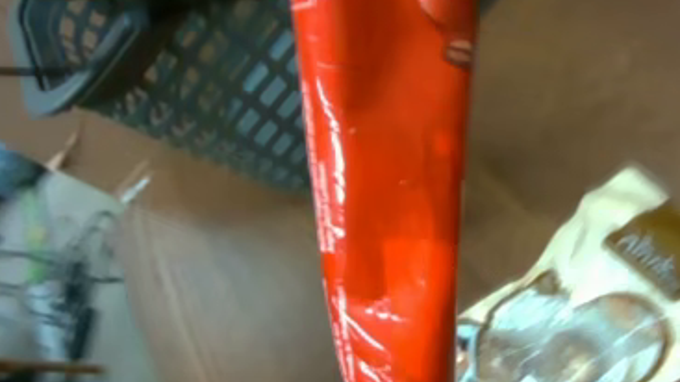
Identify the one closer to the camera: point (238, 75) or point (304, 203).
Point (238, 75)

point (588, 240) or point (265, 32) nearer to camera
Point (588, 240)

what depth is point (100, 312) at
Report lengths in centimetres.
Approximately 269.4 centimeters

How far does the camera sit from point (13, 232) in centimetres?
Approximately 357.8 centimeters

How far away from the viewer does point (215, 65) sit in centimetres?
Approximately 50.2 centimeters

